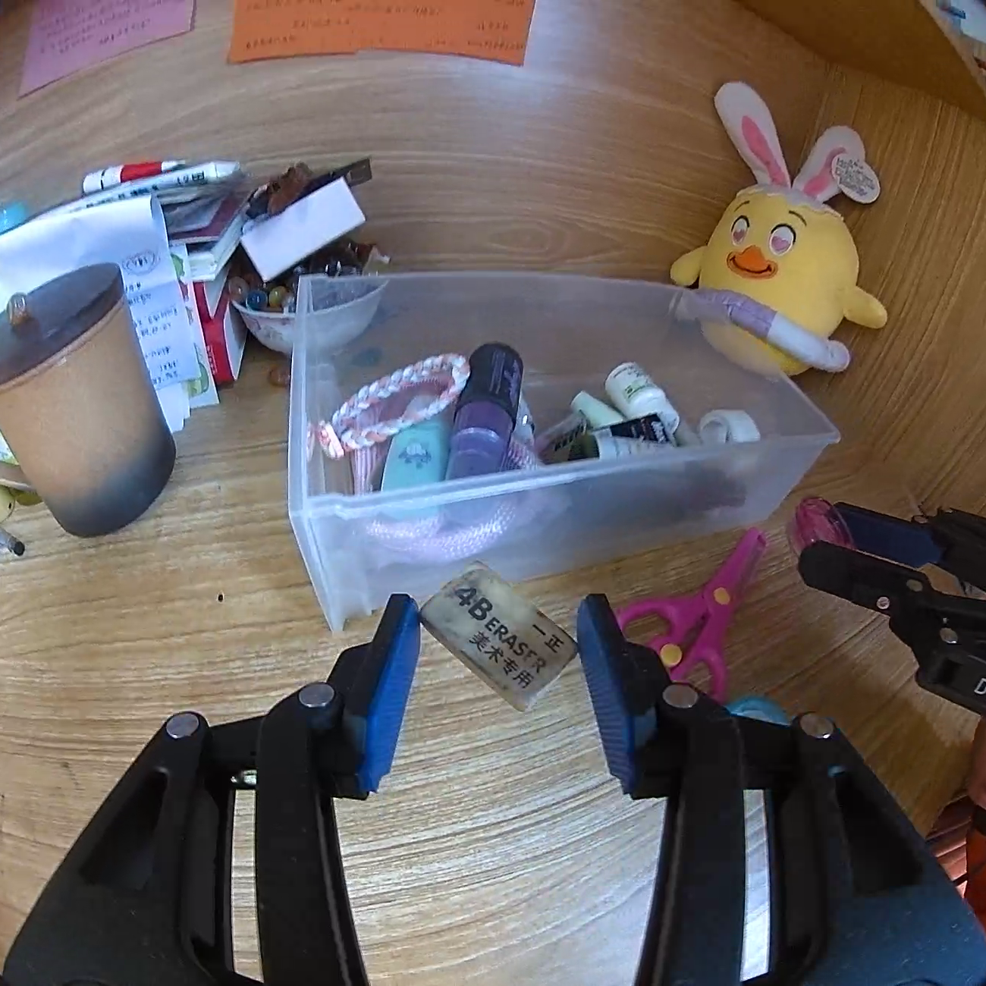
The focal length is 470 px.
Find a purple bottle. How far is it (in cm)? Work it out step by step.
Pixel: (486, 410)
Edges: (454, 408), (517, 418)
Size in the image = √((517 − 454)² + (418 − 408)²) = 64 px
Real size ≈ 2.5 cm
Distance = focal length × real size / size in the image = 470 × 2.5 / 64 = 18.4 cm
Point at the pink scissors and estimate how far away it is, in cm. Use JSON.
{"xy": [706, 607], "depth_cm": 19.9}
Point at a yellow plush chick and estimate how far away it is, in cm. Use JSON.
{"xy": [782, 281], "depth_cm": 29.3}
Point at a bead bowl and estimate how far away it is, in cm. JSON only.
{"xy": [271, 321], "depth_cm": 23.7}
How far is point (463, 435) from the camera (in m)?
0.172
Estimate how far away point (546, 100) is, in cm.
26.0
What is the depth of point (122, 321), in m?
0.143
